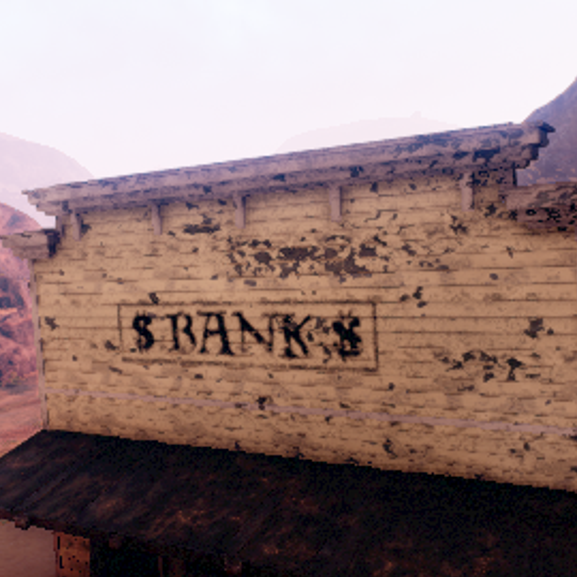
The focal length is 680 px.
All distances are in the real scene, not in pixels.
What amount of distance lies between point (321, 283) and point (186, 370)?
10.00 feet

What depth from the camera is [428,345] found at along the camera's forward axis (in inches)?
377

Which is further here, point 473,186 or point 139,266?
point 139,266

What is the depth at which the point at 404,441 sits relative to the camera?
990 cm

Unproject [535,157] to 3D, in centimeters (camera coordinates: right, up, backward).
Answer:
(314, 168, -874)

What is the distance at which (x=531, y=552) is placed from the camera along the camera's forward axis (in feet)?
26.0

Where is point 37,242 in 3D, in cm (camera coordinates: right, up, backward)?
(-473, 86, -1274)

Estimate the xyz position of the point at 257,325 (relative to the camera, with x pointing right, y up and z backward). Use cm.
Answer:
(-51, -59, -1092)

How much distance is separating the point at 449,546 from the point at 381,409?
229cm

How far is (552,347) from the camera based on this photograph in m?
8.79

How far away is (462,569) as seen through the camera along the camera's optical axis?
7848 mm

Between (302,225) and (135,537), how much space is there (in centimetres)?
506

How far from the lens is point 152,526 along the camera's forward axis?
31.8 feet

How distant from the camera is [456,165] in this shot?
8.95 meters

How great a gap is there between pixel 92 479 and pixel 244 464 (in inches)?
102

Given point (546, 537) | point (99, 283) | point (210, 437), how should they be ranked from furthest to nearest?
1. point (99, 283)
2. point (210, 437)
3. point (546, 537)

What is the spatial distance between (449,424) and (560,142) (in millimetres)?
46939

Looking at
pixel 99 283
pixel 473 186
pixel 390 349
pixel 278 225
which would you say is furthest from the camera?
pixel 99 283

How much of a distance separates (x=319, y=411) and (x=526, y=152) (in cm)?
479

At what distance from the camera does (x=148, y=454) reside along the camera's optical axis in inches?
465

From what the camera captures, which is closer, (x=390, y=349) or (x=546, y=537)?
(x=546, y=537)

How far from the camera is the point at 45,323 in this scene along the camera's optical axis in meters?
13.3
